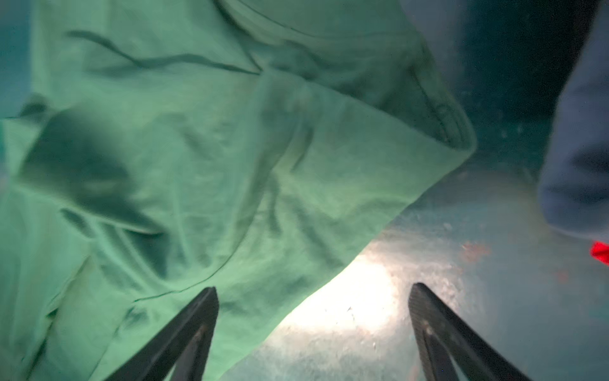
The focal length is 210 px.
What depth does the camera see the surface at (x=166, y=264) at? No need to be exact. approx. 16 centimeters
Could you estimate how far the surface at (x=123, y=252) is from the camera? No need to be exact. approx. 17 centimeters
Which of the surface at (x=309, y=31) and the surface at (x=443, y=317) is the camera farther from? the surface at (x=309, y=31)
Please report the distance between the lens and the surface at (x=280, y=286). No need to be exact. approx. 15 centimeters
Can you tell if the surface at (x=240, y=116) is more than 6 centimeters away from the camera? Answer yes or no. yes
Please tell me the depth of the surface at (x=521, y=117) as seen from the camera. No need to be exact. approx. 10 centimeters
